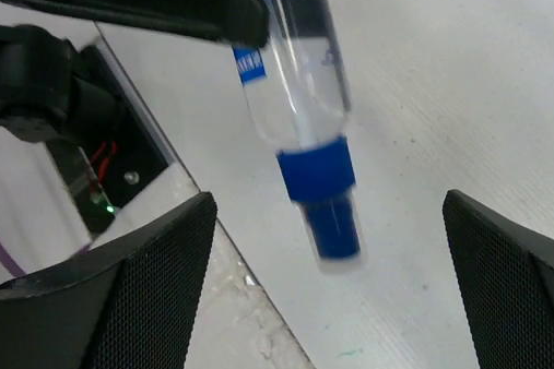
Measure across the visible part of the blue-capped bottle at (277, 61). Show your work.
Actual size ≈ 3.0 cm
Edges: (238, 72), (338, 46)
Size in pixels = sqrt((338 - 238)^2 + (72 - 46)^2) = 103 px
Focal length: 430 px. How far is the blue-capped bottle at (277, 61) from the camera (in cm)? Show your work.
Depth = focal length * actual size / size in pixels = 430 * 3.0 / 103 = 12.5 cm
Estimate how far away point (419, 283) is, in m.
0.350
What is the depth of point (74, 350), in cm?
6.9
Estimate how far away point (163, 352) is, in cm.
10.3
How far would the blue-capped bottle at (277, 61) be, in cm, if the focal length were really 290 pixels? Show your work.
Depth = focal length * actual size / size in pixels = 290 * 3.0 / 103 = 8.4 cm
